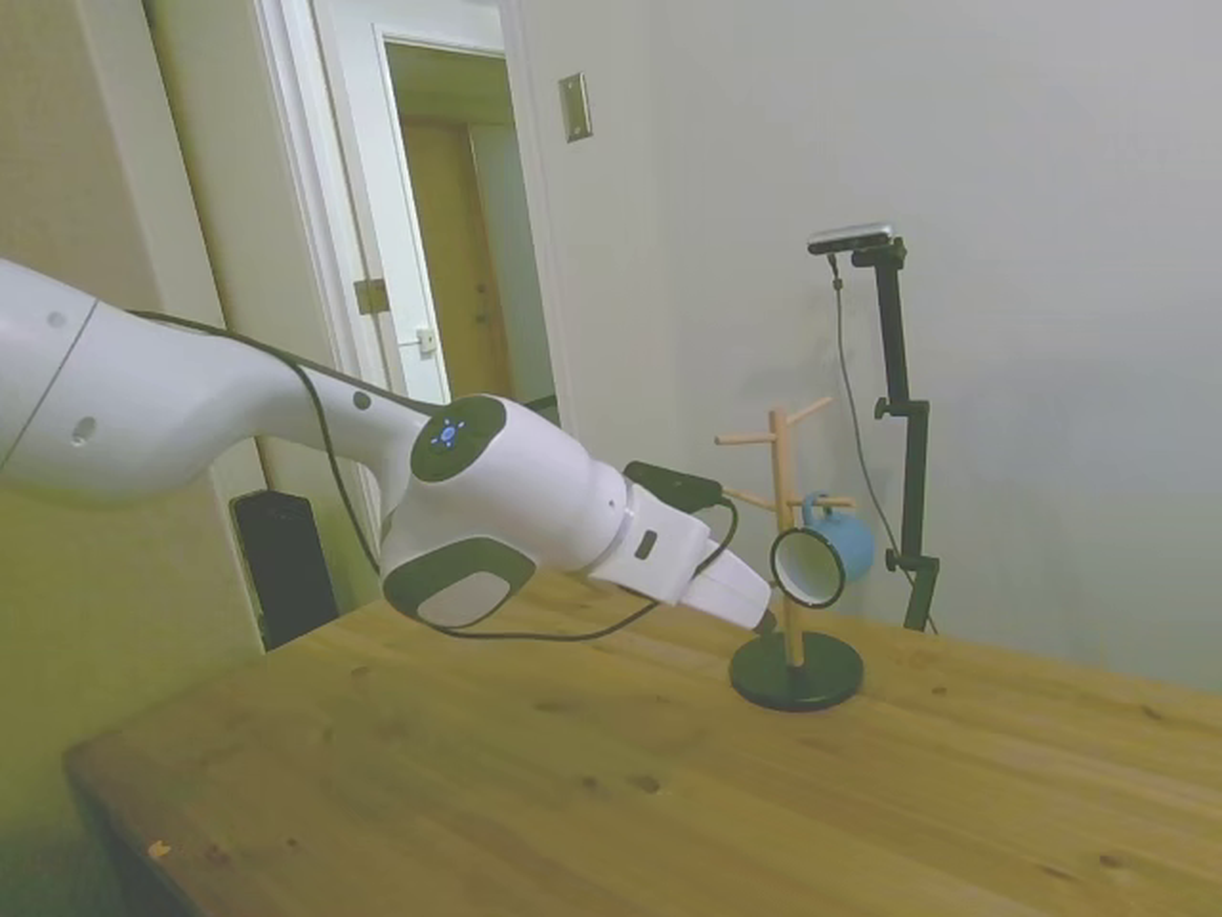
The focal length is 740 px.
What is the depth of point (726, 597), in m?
0.52
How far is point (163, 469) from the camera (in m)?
0.40
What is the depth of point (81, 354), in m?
0.37
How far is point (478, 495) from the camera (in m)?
0.46
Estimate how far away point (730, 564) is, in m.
0.52
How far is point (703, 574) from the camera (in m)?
0.52
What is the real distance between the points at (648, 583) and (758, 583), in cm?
8.8
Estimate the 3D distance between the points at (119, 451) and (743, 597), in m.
0.39
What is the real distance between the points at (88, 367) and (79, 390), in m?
0.01
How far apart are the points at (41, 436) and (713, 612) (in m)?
0.40
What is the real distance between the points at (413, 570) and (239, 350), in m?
0.18
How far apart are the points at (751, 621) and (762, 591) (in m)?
0.02
